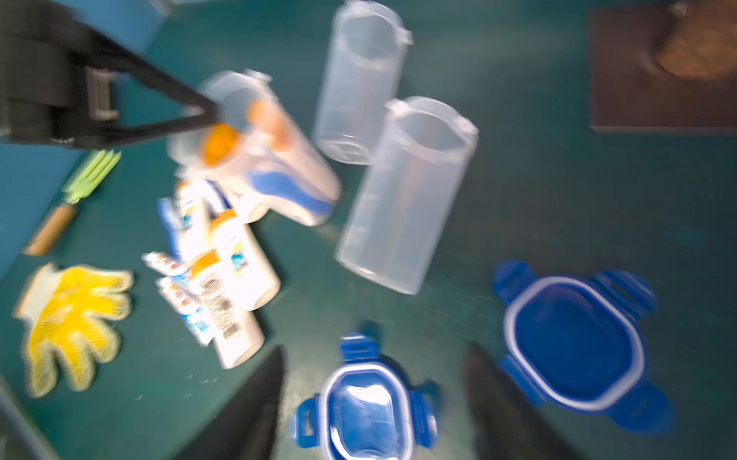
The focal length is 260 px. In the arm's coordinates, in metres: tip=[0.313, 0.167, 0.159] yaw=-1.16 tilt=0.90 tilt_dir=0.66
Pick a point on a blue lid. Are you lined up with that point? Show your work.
Blue lid: at (369, 419)
Spot straight below the gripper: (420, 344)
Error right in the picture ~ -0.047 m
Error up in the picture ~ -0.055 m
Picture right, in the arm's axes = (cos(yaw), sin(yaw)) = (cos(-1.16), sin(-1.16)) = (0.399, -0.917)
Picture up, in the arm's axes = (-sin(yaw), cos(yaw)) = (0.917, 0.399)
Move = error right * picture right + error up * picture up = -0.047 * (0.399, -0.917) + (-0.055) * (0.917, 0.399) = (-0.069, 0.021) m
Goal = tip + move = (0.313, 0.167) + (-0.069, 0.021) = (0.244, 0.188) m
Distance to move = sqrt((-0.069)**2 + 0.021**2) = 0.072 m
Lined up (within 0.02 m)? 0.072 >= 0.02, so no
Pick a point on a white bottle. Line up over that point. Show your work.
White bottle: at (234, 242)
Spot straight below the gripper: (420, 344)
Error right in the picture ~ -0.203 m
Error up in the picture ~ 0.096 m
Picture right, in the arm's axes = (cos(yaw), sin(yaw)) = (cos(-1.16), sin(-1.16)) = (0.399, -0.917)
Picture up, in the arm's axes = (-sin(yaw), cos(yaw)) = (0.917, 0.399)
Move = error right * picture right + error up * picture up = -0.203 * (0.399, -0.917) + 0.096 * (0.917, 0.399) = (0.007, 0.224) m
Goal = tip + move = (0.313, 0.167) + (0.007, 0.224) = (0.320, 0.391) m
Distance to move = sqrt(0.007**2 + 0.224**2) = 0.224 m
Lined up already (within 0.02 m)? 0.224 >= 0.02, so no
